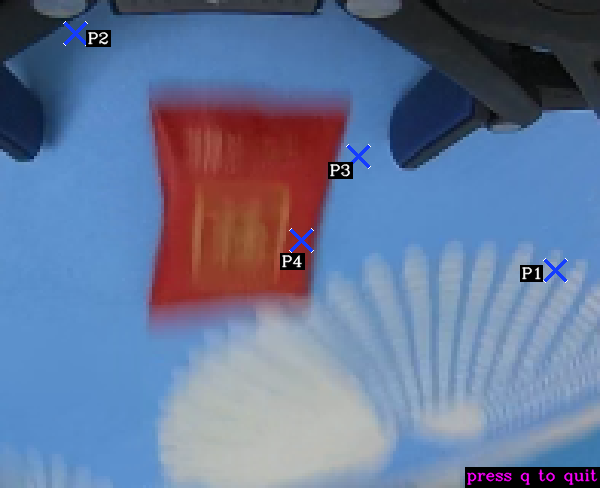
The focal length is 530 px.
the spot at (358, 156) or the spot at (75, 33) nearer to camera the spot at (75, 33)
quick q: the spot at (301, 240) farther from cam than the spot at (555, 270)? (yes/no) no
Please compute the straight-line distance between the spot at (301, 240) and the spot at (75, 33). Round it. 9 centimeters
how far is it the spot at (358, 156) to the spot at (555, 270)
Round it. 10 centimeters
